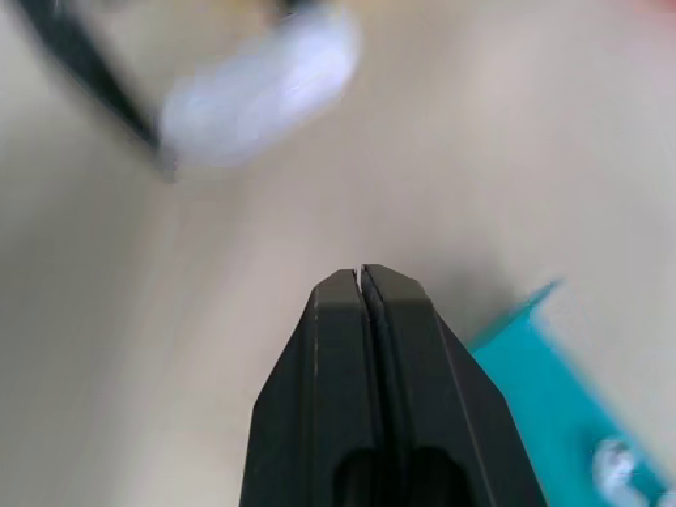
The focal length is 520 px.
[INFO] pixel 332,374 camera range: 6 cm
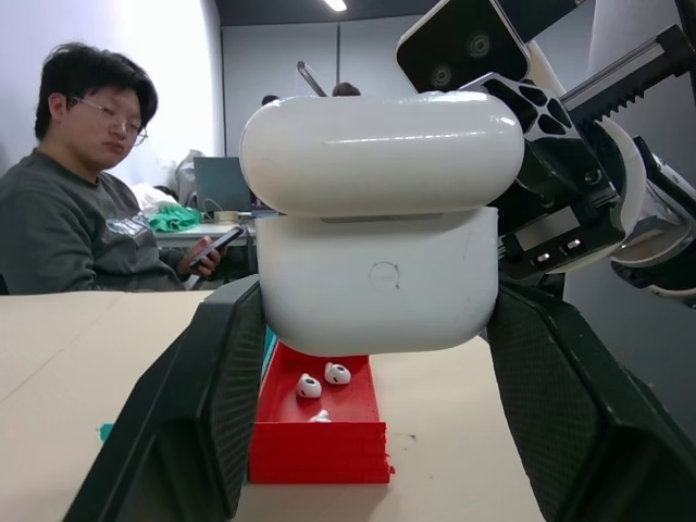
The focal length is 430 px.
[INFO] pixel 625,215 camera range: 15 cm
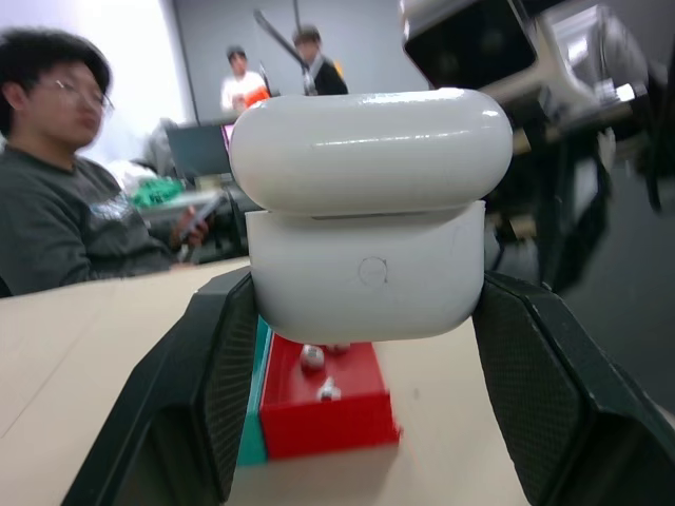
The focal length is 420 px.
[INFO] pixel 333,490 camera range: 22 cm
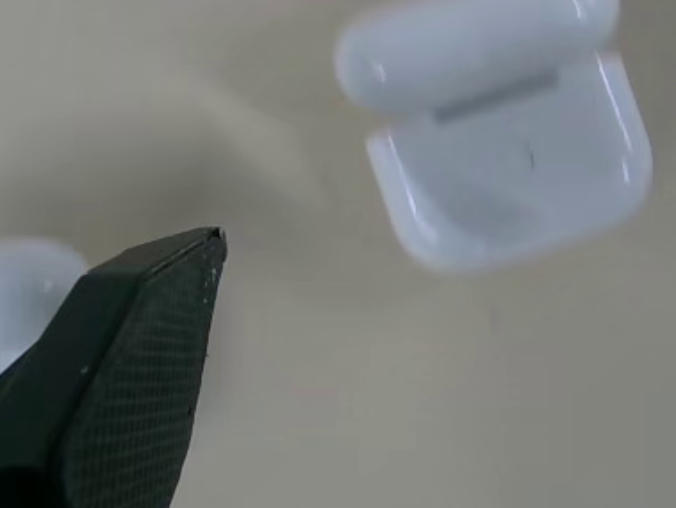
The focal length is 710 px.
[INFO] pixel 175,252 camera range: 9 cm
